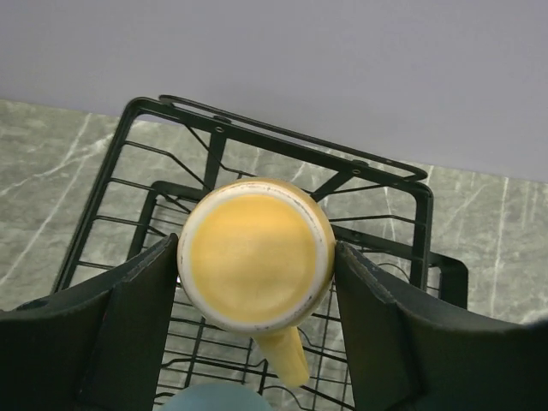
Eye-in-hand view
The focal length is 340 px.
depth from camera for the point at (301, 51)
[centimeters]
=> 31.9 cm
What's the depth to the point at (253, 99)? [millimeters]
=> 402 mm
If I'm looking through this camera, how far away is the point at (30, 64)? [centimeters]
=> 35.5 cm
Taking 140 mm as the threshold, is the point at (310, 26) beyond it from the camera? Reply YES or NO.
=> YES
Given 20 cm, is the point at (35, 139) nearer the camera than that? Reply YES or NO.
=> NO
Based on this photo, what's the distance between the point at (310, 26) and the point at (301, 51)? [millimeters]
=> 33 mm
